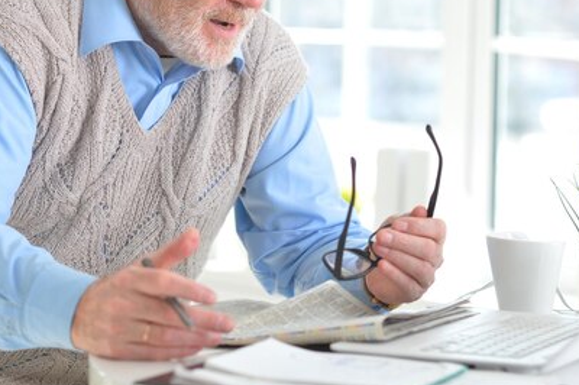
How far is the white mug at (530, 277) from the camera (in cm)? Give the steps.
Opposite edges: (523, 234), (523, 312)
Real size ≈ 9.9 cm
Size in pixels = 312 − 234 = 78 px
Focal length ≈ 1450 px
Depth = focal length × real size / size in pixels = 1450 × 9.9 / 78 = 184.0 cm
